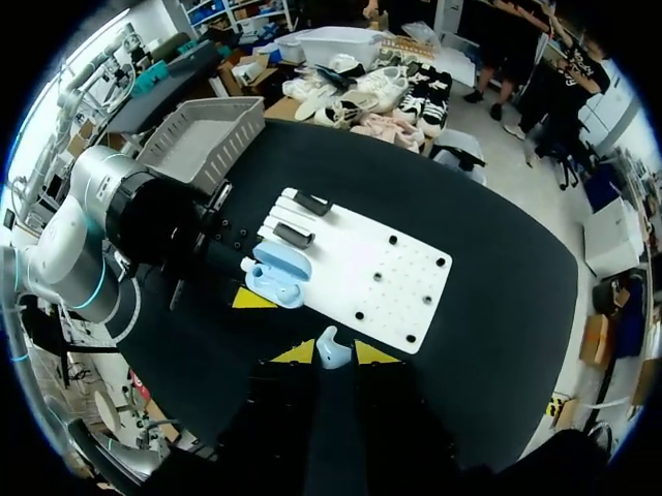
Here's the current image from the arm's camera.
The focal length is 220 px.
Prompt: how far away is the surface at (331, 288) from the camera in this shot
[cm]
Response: 30.9 centimeters

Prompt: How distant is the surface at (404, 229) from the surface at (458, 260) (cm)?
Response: 10.3 centimeters

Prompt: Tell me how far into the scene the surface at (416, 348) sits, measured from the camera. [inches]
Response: 10.9 inches

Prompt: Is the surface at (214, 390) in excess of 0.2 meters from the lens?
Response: yes

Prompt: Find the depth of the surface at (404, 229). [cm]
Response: 33.1 centimeters

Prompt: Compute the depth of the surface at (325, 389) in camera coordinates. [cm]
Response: 27.8 centimeters

